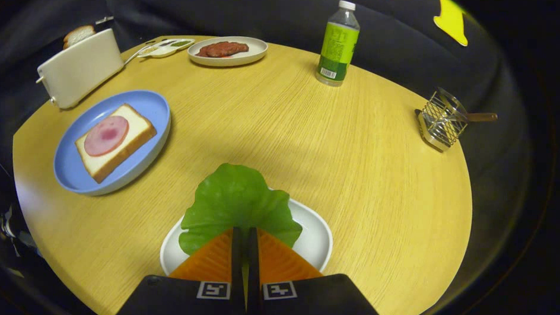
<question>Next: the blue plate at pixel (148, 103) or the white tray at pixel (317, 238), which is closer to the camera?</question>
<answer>The white tray.</answer>
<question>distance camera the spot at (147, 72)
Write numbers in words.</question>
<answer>Three hundred sixty-two millimetres.</answer>
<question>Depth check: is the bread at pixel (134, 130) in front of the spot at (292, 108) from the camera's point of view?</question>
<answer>Yes.</answer>
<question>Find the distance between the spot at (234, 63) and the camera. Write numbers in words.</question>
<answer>Three hundred sixty-seven millimetres.</answer>
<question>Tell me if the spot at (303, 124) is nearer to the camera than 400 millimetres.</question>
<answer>Yes.</answer>
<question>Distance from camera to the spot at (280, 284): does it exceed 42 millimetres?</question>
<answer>Yes.</answer>
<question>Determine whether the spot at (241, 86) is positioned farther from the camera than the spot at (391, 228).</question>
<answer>Yes.</answer>
